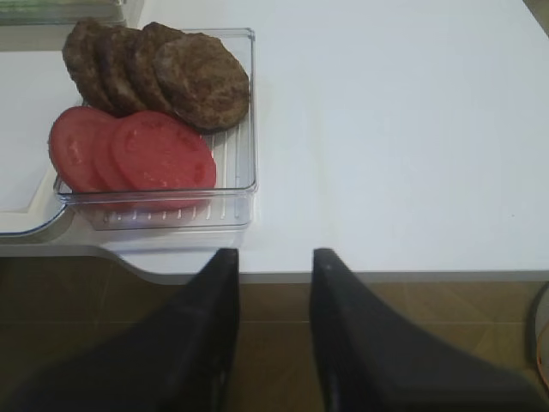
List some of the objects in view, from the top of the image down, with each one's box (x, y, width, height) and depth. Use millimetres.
brown burger patty: [63, 19, 55, 96]; 319 mm
brown burger patty: [127, 22, 57, 92]; 334 mm
brown burger patty: [96, 26, 51, 89]; 336 mm
clear plastic tray: [54, 29, 203, 202]; 327 mm
brown burger patty: [154, 33, 96, 99]; 355 mm
white tray: [0, 52, 79, 184]; 408 mm
red tomato slice: [49, 106, 66, 86]; 287 mm
red tomato slice: [112, 112, 104, 78]; 311 mm
red tomato slice: [93, 120, 41, 71]; 289 mm

